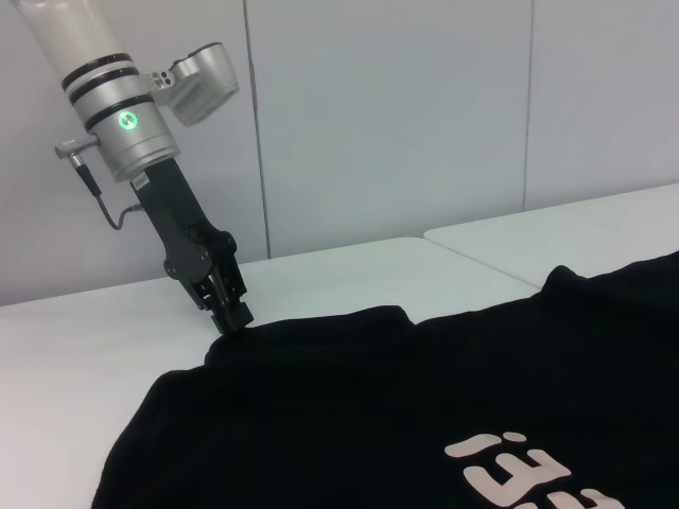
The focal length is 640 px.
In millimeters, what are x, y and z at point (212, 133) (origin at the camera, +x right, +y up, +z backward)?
(-156, 144, -753)

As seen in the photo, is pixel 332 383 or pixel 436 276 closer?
pixel 332 383

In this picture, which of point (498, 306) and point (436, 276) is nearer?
point (498, 306)

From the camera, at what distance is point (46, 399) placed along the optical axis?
0.482 meters

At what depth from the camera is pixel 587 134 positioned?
3.156ft

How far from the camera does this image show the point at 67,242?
0.725m

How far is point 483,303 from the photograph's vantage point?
2.018ft

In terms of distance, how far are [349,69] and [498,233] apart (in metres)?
0.283

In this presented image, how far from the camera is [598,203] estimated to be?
3.143 ft

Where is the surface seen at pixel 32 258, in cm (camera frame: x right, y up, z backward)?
(-34.6, -0.3, -71.6)

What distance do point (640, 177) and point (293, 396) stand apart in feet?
2.622

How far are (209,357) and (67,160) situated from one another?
0.320 metres

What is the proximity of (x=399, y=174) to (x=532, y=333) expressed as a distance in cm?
38.0

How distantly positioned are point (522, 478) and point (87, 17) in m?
0.431

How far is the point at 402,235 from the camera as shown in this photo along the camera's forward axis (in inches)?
35.23

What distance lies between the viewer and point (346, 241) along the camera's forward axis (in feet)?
2.836

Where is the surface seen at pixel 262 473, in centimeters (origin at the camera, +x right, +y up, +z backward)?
(-4.8, -12.5, -37.1)

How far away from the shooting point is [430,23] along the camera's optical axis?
2.668 feet

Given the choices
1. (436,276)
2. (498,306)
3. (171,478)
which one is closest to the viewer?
(171,478)

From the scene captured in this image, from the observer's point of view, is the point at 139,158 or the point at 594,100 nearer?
the point at 139,158

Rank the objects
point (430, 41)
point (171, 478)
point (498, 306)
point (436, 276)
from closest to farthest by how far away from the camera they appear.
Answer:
point (171, 478), point (498, 306), point (436, 276), point (430, 41)

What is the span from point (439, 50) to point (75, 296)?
0.530m

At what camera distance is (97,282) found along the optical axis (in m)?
0.749
